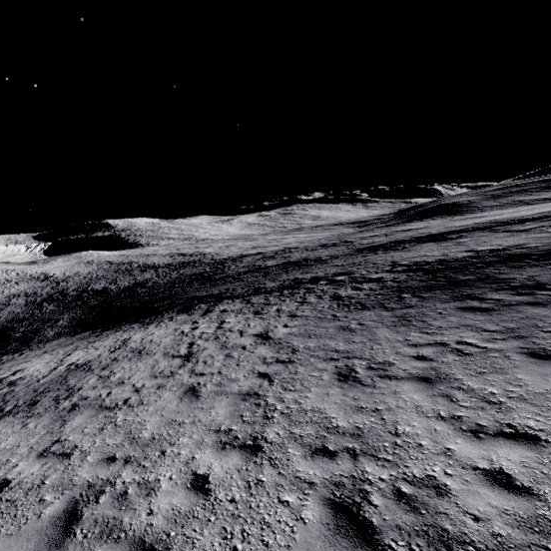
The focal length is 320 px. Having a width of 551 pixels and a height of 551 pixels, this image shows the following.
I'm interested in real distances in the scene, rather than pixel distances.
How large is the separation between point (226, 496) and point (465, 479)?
10.5 ft

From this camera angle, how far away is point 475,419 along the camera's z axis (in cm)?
523

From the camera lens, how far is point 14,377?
1702 centimetres

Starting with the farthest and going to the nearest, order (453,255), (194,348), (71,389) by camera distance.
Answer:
(453,255) → (194,348) → (71,389)

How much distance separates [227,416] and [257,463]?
1939mm

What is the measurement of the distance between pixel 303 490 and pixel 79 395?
924 cm

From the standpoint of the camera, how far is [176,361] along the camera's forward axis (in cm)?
1211

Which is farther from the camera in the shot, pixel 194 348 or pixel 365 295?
pixel 365 295

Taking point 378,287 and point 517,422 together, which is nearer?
point 517,422

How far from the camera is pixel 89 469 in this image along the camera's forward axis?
227 inches

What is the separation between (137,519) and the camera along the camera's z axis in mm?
4332

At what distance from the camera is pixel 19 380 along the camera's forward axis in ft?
50.9

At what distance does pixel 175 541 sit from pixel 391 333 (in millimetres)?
8167

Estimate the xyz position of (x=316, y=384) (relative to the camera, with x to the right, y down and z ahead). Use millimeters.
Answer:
(988, 2644, 7634)

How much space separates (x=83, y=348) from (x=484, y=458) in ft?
81.9

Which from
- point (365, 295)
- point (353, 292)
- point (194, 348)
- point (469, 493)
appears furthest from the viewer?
point (353, 292)

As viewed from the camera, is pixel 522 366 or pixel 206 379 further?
pixel 206 379

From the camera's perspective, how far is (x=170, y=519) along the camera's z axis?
4232 mm

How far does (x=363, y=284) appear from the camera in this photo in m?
19.3

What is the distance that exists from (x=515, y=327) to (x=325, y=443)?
260 inches

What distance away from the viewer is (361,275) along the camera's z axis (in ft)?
73.3

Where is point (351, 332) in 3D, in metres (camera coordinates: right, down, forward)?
(2.65, 2.03, 11.17)

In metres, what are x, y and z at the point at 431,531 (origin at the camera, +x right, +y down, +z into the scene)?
(1.69, 2.78, 3.44)
